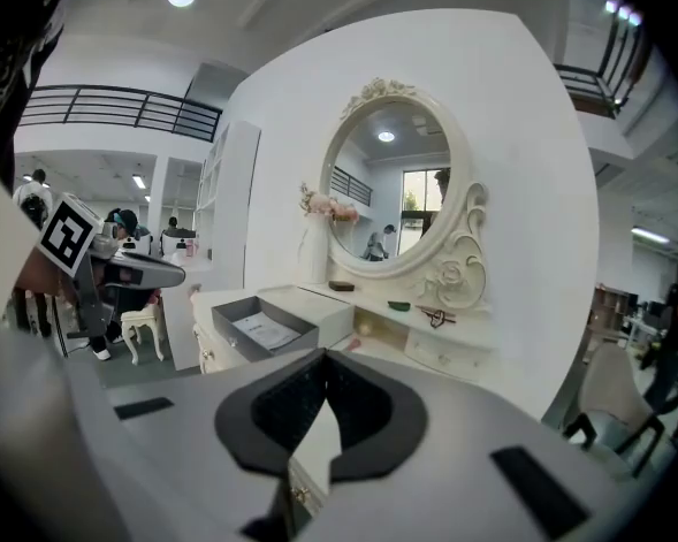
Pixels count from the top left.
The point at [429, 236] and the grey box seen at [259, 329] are 475 mm apart.
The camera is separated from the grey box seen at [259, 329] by 376 mm.
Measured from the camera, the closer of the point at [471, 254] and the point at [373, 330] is the point at [471, 254].
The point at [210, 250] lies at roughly 1435 mm from the camera.
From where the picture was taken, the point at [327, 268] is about 637 mm away.
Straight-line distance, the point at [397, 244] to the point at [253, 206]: 1047 mm.
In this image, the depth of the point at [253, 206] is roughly 1100 mm.
